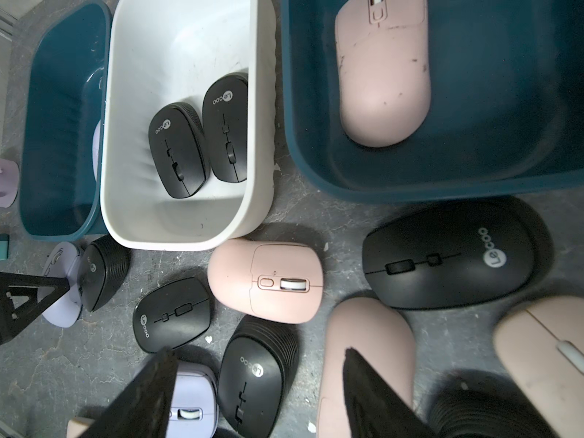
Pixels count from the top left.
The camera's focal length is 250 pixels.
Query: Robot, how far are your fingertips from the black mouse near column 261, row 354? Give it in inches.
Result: The gap is 4.1 inches.
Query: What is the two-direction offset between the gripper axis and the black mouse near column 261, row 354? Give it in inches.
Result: You'd move 0.1 inches to the left and 3.2 inches down.
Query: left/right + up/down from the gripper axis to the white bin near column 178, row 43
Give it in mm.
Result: Aligning the claw with the white bin near column 178, row 43 in the gripper's frame takes 98 millimetres to the left and 131 millimetres up.
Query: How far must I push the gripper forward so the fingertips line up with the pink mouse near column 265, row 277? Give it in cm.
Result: That'd be 8.6 centimetres.
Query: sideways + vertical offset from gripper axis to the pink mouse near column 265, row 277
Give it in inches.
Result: To line the gripper up with the pink mouse near column 265, row 277 in its own frame, it should move 0.1 inches to the right and 1.3 inches down.
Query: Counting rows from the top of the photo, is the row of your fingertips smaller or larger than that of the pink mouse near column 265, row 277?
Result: The row number is larger for the fingertips.
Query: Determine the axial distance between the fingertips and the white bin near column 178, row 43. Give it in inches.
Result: The white bin near column 178, row 43 is 10.7 inches ahead.
